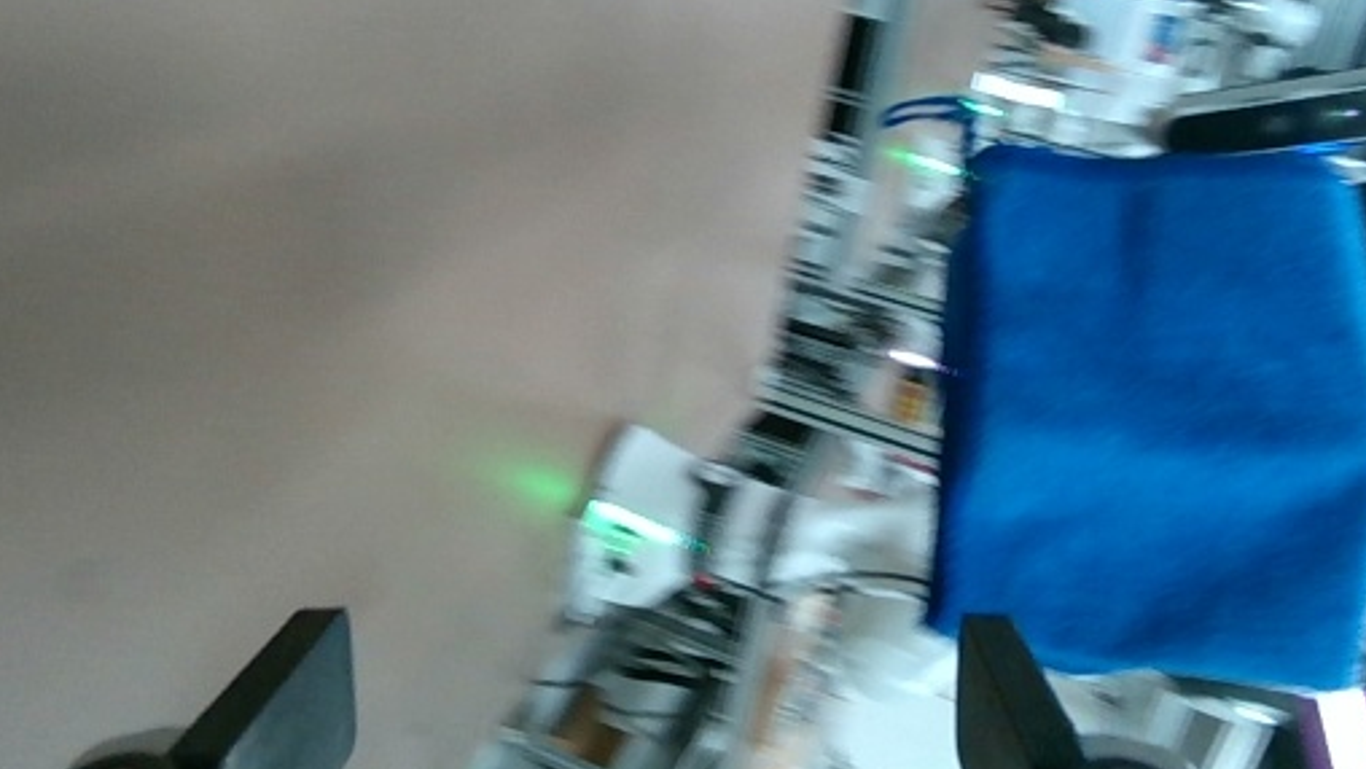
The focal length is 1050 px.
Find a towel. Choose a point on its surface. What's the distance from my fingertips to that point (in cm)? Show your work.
Where the fingertips would meet: at (655, 677), depth ≈ 16.4 cm
Towel: at (1154, 407), depth ≈ 25.8 cm
Ahead = object depth − fingertip depth = 25.8 − 16.4 = 9.4 cm
Right of the fingertips ≈ 11.8 cm
Down from the fingertips ≈ -3.1 cm
Distance = √(ahead² + right² + down²) = √(9.4² + 11.8² + (-3.1)²) = 15.4 cm
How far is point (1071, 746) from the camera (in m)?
0.114
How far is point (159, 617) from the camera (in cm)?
52.8
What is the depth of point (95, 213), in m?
0.427
